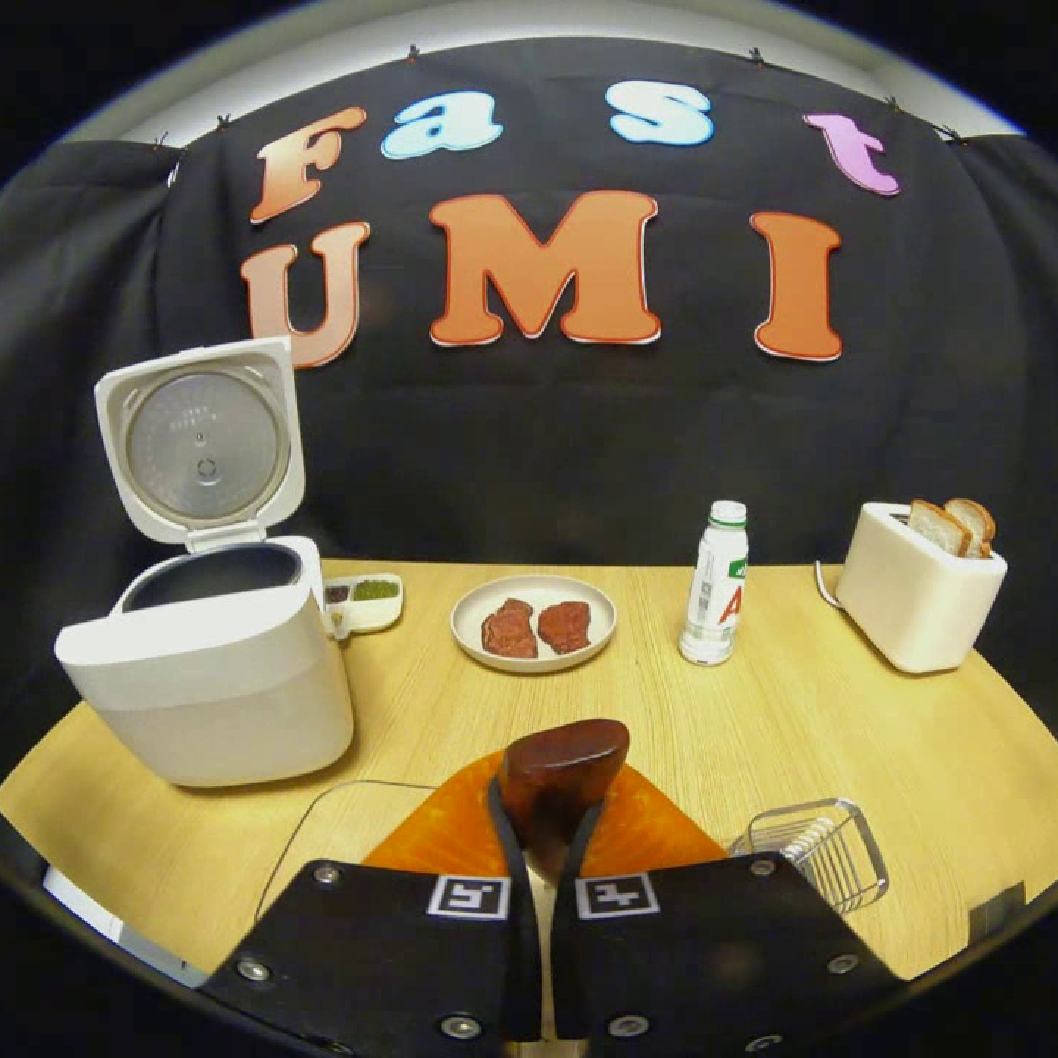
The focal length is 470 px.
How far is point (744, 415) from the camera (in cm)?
64.9
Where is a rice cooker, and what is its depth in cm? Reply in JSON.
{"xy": [203, 670], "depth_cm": 22.9}
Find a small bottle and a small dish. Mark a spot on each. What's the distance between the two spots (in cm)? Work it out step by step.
Small bottle: pixel (706, 644), depth ≈ 44.0 cm
Small dish: pixel (542, 589), depth ≈ 61.8 cm
Difference across the image ≈ 16.8 cm
Depth difference = 61.8 - 44.0 = 17.8 cm
Distance = √(difference across the image² + depth difference²) = √(16.8² + 17.8²) = 24.5 cm
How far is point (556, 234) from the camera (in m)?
0.570
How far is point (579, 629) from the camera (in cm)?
52.0
